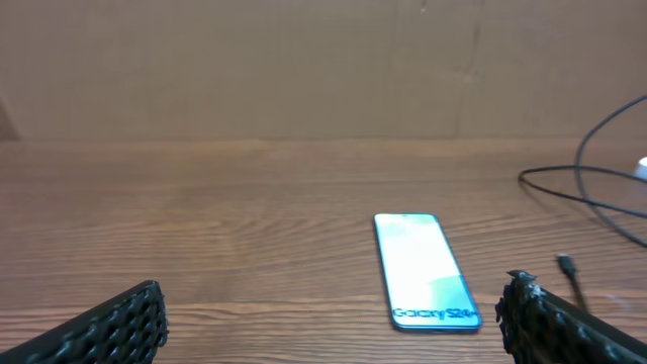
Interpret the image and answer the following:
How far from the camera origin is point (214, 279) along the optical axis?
0.315m

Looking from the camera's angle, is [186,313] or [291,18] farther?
[291,18]

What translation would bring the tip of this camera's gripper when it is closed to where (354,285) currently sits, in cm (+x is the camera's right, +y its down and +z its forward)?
(2.9, 6.4, 21.7)

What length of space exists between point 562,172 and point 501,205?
0.171 m

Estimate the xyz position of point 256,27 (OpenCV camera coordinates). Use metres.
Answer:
(-0.109, -0.248, 0.522)

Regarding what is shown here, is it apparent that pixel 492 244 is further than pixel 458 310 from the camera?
Yes

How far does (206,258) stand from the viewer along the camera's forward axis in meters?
0.340

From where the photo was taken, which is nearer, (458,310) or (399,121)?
(458,310)

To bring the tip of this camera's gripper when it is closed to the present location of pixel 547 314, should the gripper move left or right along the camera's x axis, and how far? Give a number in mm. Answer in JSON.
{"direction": "right", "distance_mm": 54}

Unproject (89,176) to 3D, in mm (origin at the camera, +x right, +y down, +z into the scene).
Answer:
(-349, -10, 483)

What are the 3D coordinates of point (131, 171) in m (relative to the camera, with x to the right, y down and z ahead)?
(-0.293, -0.018, 0.496)

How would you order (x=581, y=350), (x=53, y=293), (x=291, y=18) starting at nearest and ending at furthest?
(x=581, y=350) → (x=53, y=293) → (x=291, y=18)

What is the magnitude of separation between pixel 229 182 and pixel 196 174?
2.38 inches

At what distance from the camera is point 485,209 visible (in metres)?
0.422

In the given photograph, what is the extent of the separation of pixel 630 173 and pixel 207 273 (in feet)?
2.080

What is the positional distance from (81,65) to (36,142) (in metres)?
0.180

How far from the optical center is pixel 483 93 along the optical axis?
0.601 metres

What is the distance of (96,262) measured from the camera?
332mm

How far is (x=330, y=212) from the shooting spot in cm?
41.2

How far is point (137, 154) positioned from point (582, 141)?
810 millimetres

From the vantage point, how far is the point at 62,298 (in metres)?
0.293

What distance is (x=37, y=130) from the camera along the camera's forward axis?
22.79 inches

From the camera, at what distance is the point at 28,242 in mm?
357

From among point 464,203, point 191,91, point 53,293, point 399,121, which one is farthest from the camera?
point 399,121

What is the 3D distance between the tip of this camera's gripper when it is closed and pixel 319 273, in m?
0.235

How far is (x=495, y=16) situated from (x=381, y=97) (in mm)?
224

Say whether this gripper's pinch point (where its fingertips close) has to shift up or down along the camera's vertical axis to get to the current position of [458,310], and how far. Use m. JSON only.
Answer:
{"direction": "down", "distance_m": 0.076}
